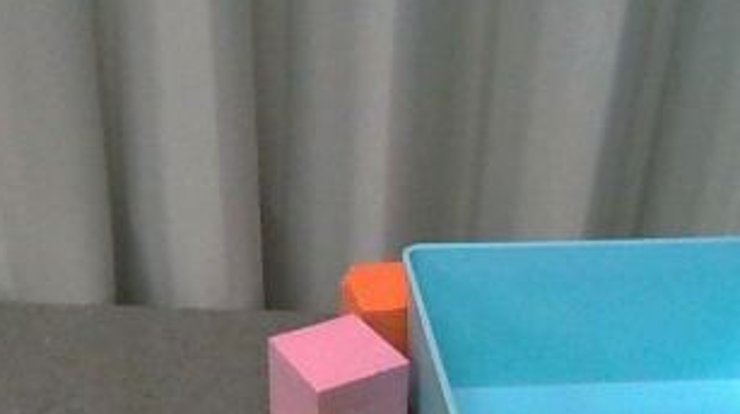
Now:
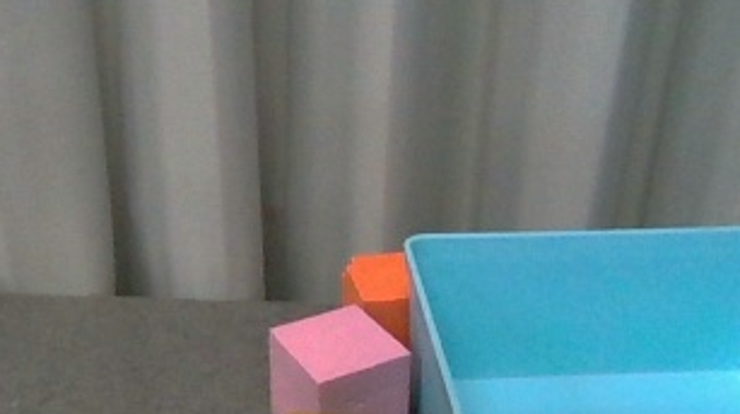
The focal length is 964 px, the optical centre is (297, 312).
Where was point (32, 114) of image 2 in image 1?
[33, 124]
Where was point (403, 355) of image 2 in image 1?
[402, 364]
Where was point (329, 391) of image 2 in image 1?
[327, 399]
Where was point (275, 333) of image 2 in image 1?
[275, 342]
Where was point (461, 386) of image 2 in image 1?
[459, 395]
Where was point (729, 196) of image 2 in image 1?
[725, 206]
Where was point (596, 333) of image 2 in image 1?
[593, 342]
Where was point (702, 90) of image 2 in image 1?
[698, 101]
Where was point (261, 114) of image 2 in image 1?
[260, 124]
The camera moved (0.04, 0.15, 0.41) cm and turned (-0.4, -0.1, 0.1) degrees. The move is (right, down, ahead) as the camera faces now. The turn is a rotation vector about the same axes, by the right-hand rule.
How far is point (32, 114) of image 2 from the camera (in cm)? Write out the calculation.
Same point in image 1: (33, 124)
Lens distortion: small
With the camera's turn undone = (33, 124) rotated by (0.4, 0.1, -0.1) degrees = (34, 118)
Shift in y = 118 - 114 = 4 px, too small to triangulate
Depth: about 63.9 cm
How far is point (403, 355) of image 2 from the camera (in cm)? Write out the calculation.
Same point in image 1: (402, 364)
Lens distortion: small
With the camera's turn undone = (402, 364) rotated by (0.4, 0.1, -0.1) degrees = (404, 357)
Shift in y = 357 - 355 = 2 px, too small to triangulate
Depth: about 52.1 cm
